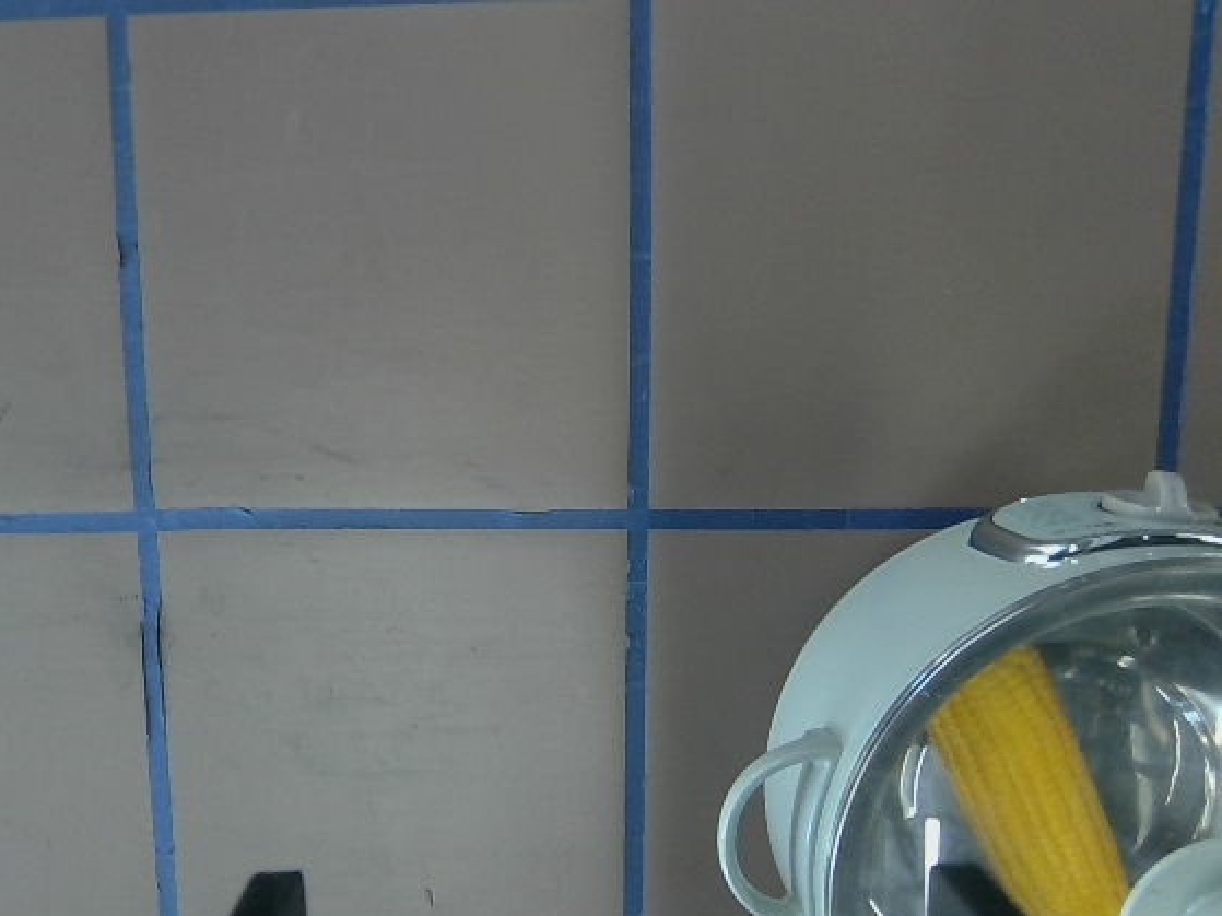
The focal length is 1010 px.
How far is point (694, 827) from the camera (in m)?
0.497
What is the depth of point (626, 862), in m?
0.502
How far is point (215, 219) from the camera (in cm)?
46.9
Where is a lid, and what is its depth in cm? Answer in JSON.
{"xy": [1050, 759], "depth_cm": 38.5}
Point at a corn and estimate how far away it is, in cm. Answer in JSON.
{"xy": [1000, 733], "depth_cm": 38.4}
